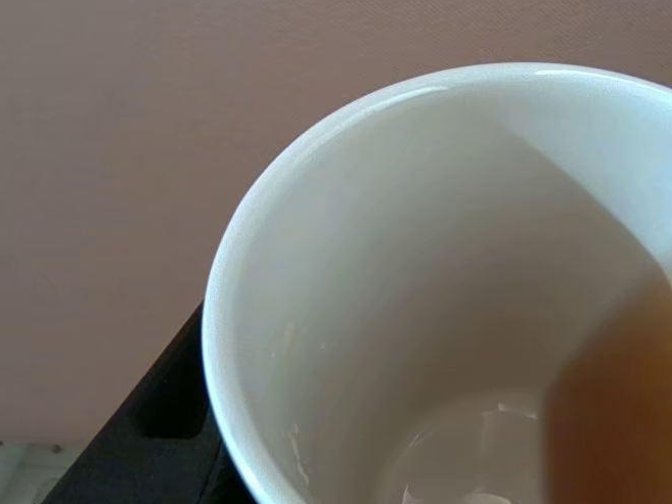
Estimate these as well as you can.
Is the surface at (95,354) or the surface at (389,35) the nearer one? the surface at (389,35)
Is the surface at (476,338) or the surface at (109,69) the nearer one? the surface at (476,338)
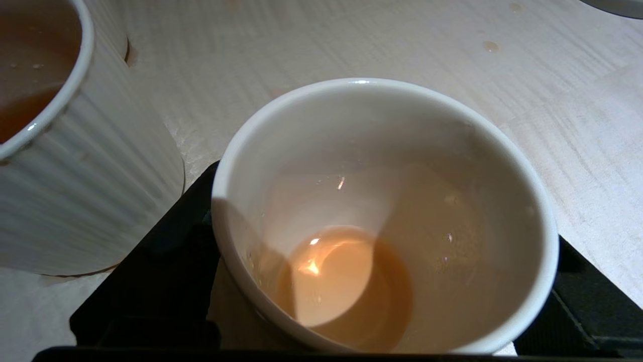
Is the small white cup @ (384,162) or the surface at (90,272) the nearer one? the small white cup @ (384,162)
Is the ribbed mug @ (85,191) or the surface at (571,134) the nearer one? the ribbed mug @ (85,191)
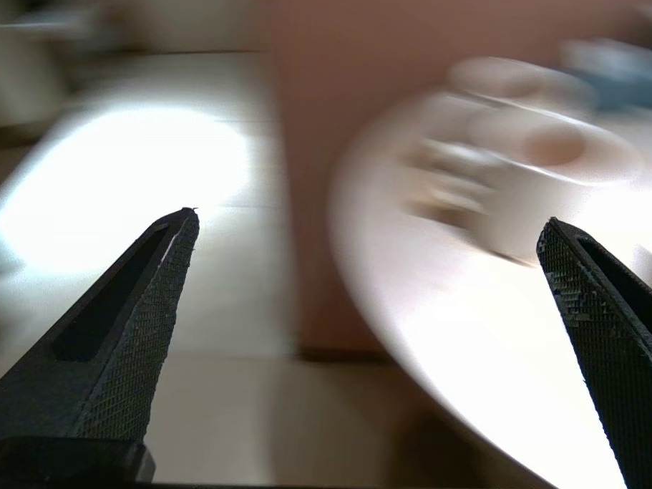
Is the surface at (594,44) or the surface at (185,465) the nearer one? the surface at (594,44)
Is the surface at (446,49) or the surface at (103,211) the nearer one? the surface at (446,49)
